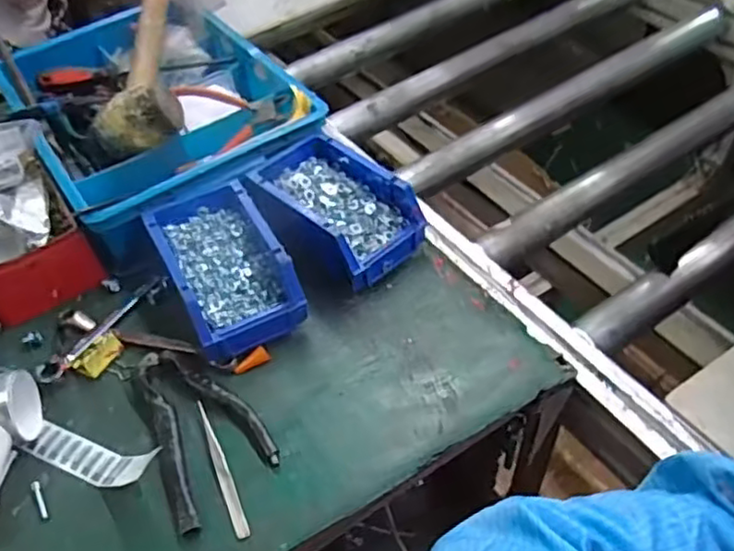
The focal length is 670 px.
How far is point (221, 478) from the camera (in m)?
0.539
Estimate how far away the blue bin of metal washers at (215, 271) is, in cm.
63.5
